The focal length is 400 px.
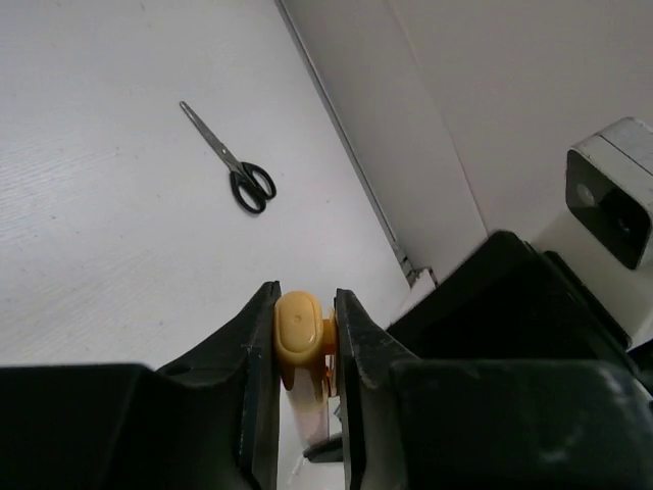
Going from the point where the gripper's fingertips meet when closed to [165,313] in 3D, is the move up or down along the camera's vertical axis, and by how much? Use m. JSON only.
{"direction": "down", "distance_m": 0.046}

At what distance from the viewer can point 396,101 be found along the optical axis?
2.326 ft

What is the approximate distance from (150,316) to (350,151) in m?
0.48

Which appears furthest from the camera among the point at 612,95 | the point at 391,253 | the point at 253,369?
the point at 391,253

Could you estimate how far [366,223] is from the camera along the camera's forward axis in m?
0.70

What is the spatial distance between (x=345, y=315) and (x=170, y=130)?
40.6 cm

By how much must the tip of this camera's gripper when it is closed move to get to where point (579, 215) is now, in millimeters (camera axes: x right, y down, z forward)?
(107, -30, 12)

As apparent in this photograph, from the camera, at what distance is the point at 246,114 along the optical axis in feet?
1.75

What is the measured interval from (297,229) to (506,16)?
17.20 inches

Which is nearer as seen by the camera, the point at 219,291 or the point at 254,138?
the point at 219,291

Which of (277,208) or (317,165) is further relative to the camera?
(317,165)

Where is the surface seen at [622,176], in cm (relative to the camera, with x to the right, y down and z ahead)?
(9.7, -2.5, 13.1)

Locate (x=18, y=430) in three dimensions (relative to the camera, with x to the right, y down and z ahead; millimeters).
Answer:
(-24, 14, 31)

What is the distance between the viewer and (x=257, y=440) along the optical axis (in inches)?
3.59

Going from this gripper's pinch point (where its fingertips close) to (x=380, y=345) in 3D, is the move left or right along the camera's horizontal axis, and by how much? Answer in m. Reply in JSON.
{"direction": "right", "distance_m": 0.017}

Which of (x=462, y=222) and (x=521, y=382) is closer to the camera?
(x=521, y=382)

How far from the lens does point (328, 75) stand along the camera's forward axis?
73.8 centimetres

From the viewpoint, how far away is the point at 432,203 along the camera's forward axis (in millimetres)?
766

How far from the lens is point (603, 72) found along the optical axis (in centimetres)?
55.9

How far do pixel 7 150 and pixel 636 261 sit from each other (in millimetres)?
419

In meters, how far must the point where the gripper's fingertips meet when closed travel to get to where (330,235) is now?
0.47

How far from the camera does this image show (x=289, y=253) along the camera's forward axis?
0.54m

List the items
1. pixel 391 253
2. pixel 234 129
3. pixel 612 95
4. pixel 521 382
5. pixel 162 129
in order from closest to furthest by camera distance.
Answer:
pixel 521 382 → pixel 162 129 → pixel 234 129 → pixel 612 95 → pixel 391 253

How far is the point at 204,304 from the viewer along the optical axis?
42.5cm

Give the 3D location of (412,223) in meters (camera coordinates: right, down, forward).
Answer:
(0.167, -0.055, 0.800)

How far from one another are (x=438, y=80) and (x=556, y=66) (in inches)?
6.83

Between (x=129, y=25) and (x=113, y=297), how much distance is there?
0.970ft
